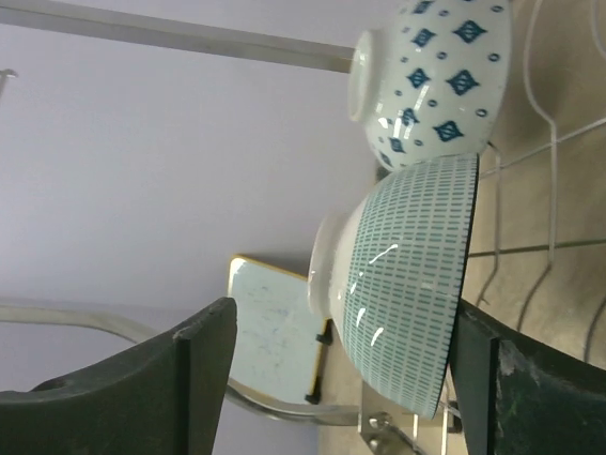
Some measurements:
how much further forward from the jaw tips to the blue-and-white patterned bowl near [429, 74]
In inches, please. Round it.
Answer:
4
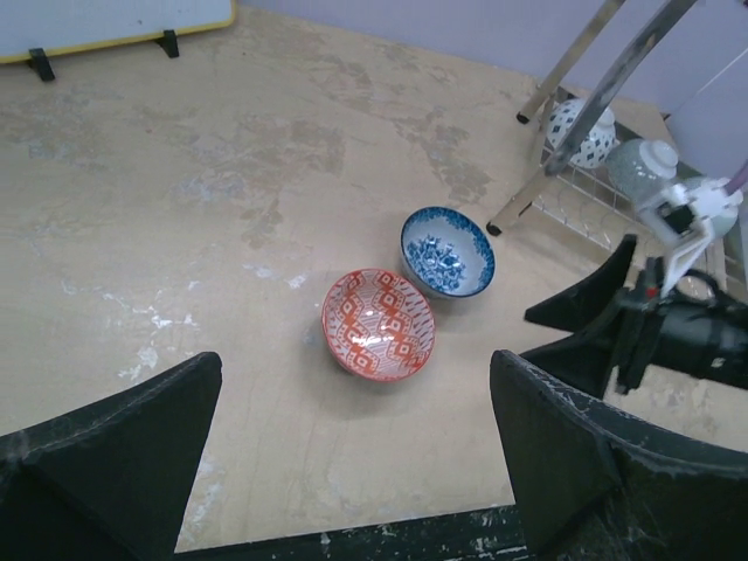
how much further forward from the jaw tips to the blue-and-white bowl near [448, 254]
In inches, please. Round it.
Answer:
13
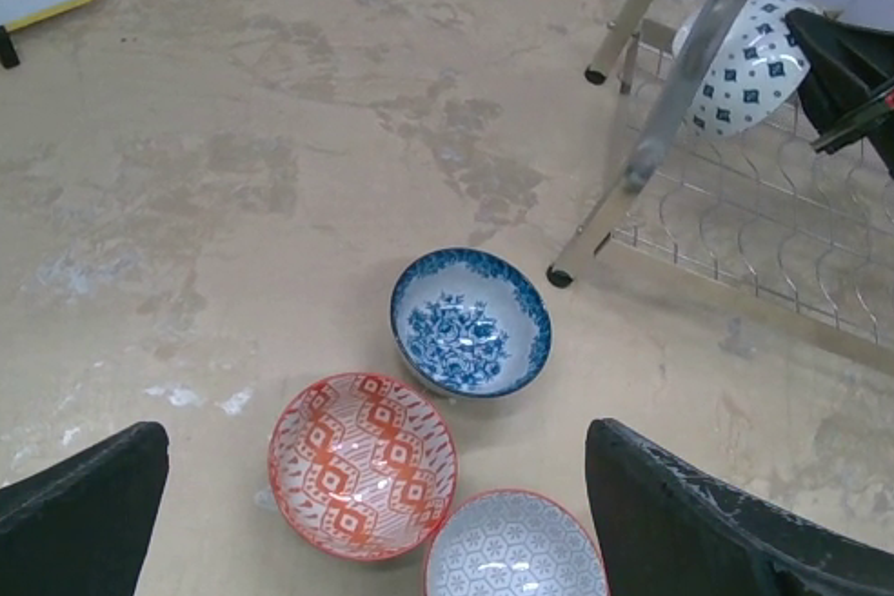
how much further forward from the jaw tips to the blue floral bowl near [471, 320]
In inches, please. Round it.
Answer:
11
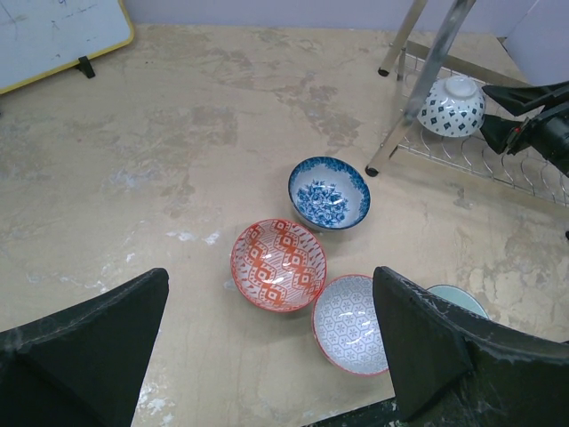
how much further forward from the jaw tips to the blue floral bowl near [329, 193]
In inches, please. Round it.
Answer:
12
